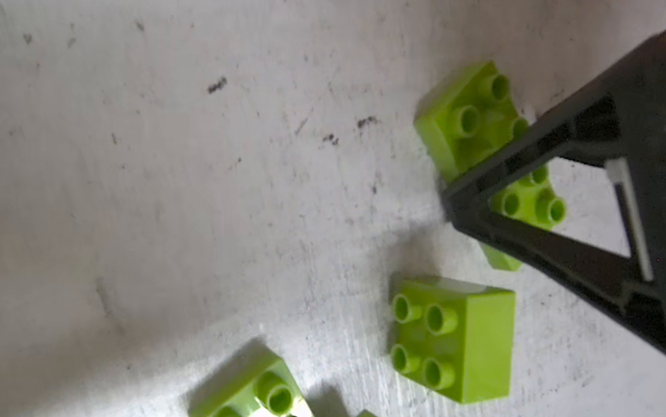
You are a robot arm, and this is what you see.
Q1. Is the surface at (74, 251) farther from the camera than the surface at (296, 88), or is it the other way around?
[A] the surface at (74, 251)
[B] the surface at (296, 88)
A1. B

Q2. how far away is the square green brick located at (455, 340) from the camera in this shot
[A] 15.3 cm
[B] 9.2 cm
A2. A

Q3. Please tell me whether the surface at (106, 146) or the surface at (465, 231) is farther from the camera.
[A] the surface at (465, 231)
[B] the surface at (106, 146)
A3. A

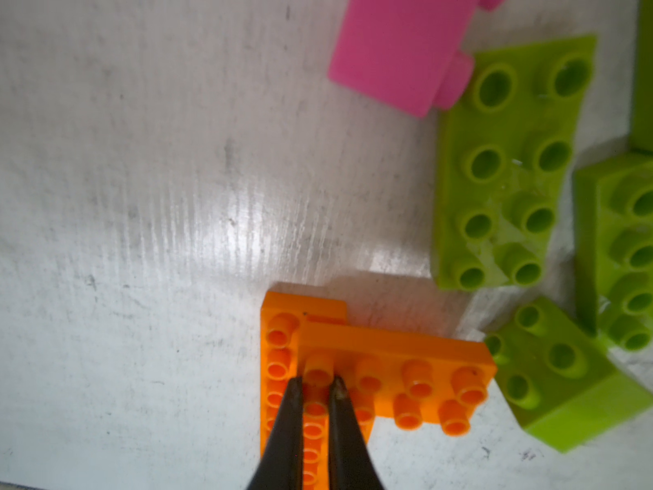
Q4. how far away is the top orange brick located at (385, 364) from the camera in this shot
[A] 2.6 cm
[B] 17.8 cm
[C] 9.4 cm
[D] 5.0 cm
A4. C

